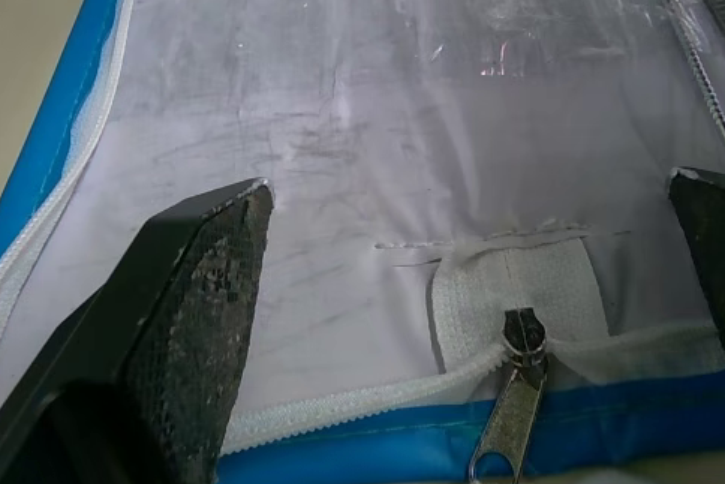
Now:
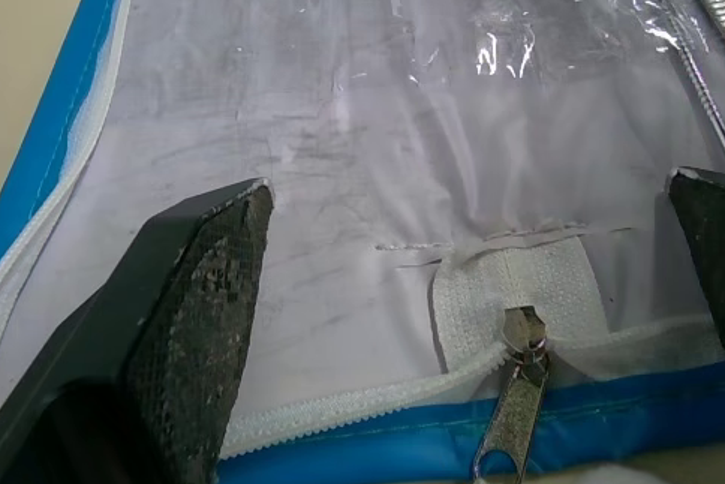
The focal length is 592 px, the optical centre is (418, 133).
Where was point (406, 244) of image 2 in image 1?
[406, 243]
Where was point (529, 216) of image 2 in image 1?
[531, 216]
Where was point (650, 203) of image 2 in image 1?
[651, 204]
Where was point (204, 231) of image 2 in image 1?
on the gripper
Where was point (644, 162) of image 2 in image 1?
[648, 164]
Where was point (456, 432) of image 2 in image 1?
[452, 433]
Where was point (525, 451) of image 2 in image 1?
[522, 454]
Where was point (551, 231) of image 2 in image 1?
[553, 232]
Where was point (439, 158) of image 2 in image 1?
[441, 157]
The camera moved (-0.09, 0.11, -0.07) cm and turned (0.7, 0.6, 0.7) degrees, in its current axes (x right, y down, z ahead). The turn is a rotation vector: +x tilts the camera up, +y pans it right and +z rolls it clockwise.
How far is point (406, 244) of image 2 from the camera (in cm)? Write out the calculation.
Same point in image 1: (406, 243)
Lens distortion: small
With the camera's turn undone = (406, 243) rotated by (-0.7, -0.6, -0.7) degrees = (401, 251)
Disparity in y = 251 - 244 = 7 px, too small to triangulate
Depth by eye ≈ 10.3 cm
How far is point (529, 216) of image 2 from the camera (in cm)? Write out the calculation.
Same point in image 1: (531, 216)
Lens distortion: small
With the camera's turn undone = (531, 216) rotated by (-0.7, -0.6, -0.7) degrees = (526, 222)
Disparity in y = 222 - 216 = 6 px, too small to triangulate
Depth by eye ≈ 10.3 cm
